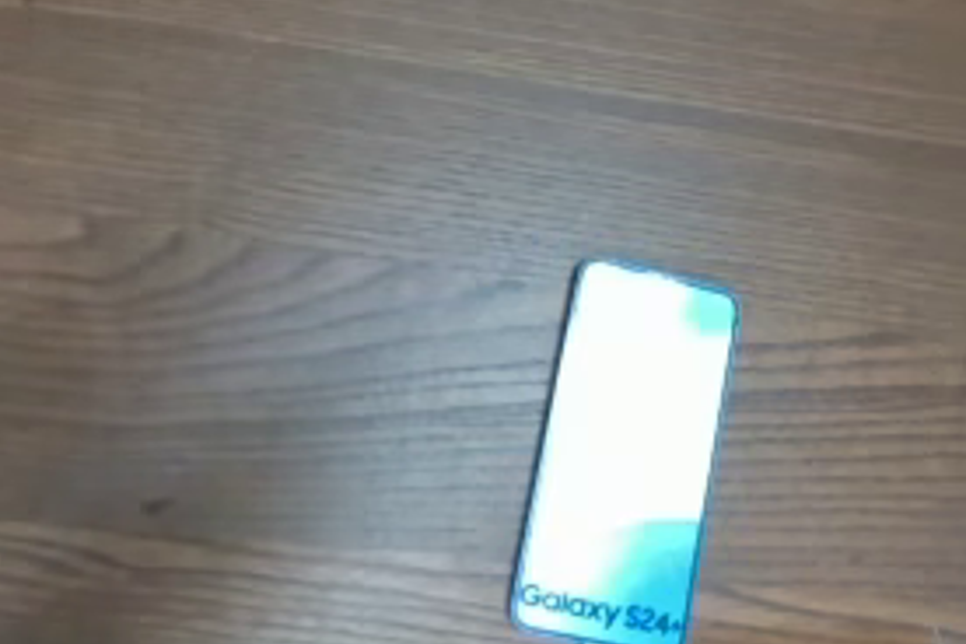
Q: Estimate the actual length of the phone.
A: 15.7 cm
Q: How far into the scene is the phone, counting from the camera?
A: 49.1 cm
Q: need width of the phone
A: 7.5 cm
